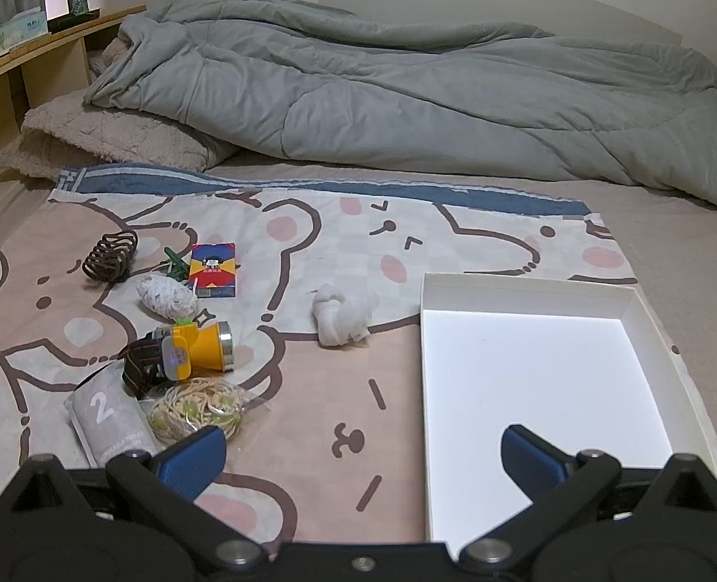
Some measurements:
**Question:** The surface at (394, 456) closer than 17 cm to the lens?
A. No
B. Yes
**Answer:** A.

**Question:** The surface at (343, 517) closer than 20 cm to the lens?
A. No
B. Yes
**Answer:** A.

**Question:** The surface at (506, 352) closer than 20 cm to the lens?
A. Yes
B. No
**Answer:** B.

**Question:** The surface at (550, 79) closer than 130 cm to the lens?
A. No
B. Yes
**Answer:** B.

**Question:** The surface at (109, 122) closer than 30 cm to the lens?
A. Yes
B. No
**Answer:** B.

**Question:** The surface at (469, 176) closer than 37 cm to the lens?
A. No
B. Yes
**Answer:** A.

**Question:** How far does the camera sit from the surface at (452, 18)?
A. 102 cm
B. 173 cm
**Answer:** A.

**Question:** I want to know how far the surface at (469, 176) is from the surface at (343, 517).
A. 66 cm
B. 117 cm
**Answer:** A.

